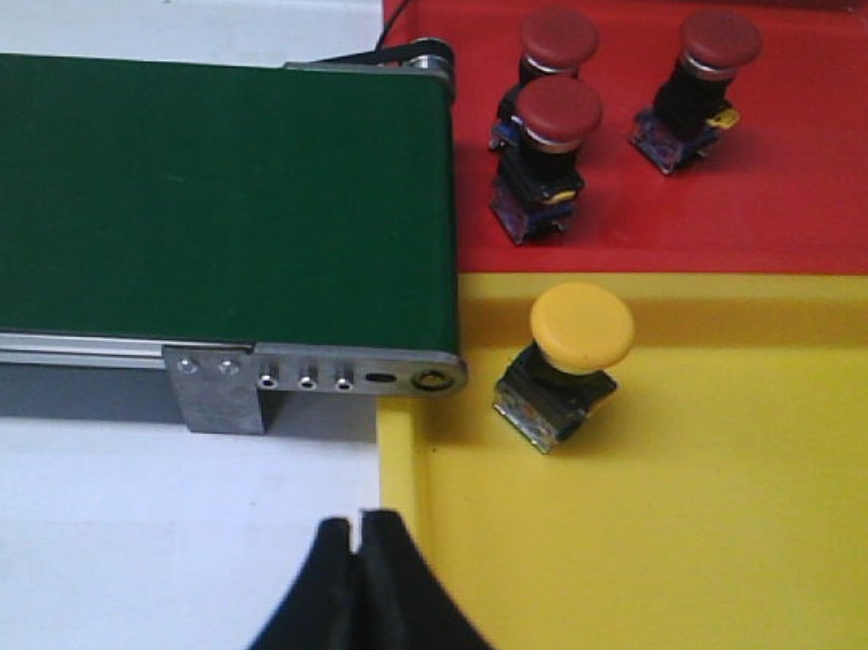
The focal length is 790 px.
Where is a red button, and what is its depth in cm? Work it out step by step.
Location: (721, 39)
Endpoints: (681, 38), (760, 38)
Size in pixels = 760 - 681 = 79 px
True size ≈ 3.6 cm
Depth = focal length · true size / size in pixels = 790 · 3.6 / 79 = 36.0 cm
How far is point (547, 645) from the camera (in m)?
0.304
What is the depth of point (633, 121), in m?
0.430
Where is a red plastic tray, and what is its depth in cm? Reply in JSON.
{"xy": [780, 200], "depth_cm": 42.4}
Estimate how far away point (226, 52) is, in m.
0.480
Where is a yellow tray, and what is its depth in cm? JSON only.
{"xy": [668, 571], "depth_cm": 31.9}
